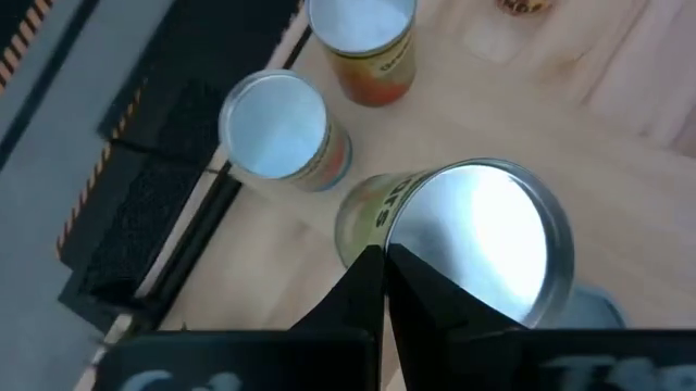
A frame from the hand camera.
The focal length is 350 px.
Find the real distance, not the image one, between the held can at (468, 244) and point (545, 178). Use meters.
Roughly 0.190 meters

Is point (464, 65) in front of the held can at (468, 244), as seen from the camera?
No

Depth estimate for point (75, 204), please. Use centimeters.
Roughly 141.9 centimeters

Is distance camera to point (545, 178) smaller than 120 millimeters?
No

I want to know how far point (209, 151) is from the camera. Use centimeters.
Roughly 36.3 centimeters

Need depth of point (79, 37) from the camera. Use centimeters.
Roughly 147.4 centimeters

